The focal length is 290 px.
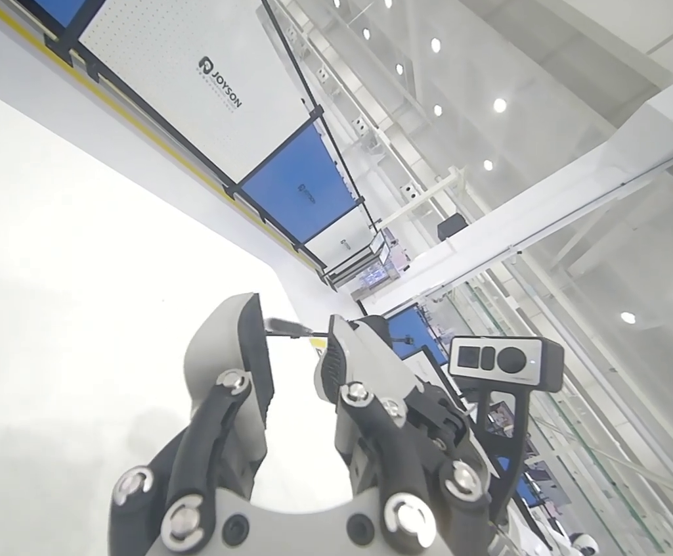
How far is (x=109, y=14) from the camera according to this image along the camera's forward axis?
118.0cm

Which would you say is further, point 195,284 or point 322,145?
point 322,145

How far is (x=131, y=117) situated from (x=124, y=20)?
0.415 meters

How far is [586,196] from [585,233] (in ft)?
3.492

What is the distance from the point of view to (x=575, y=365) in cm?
453.2

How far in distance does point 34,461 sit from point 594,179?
388.5 cm

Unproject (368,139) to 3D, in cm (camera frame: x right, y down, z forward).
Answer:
(44.1, -219.7, 509.2)

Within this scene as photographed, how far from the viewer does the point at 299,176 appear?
7.410 feet

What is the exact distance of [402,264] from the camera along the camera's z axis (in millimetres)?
3979

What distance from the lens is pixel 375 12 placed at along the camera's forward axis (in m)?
4.799

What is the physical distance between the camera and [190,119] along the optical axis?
1.604 m

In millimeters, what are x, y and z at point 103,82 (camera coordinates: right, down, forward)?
(-1132, -938, 1338)

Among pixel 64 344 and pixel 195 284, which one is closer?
pixel 64 344

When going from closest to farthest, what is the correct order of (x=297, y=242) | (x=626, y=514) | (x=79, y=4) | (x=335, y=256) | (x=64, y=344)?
(x=64, y=344)
(x=79, y=4)
(x=297, y=242)
(x=335, y=256)
(x=626, y=514)

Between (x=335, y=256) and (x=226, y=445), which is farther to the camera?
(x=335, y=256)

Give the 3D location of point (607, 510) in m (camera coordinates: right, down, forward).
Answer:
(3.463, 3.047, 4.139)

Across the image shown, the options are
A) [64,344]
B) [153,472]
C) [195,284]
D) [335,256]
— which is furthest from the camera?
[335,256]

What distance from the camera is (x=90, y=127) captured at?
118.6 cm

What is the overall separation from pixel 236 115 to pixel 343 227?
5.165 ft

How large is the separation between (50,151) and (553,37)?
179.28 inches

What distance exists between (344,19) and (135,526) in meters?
6.592

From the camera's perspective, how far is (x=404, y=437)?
7.7cm

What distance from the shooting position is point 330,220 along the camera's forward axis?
9.304 ft
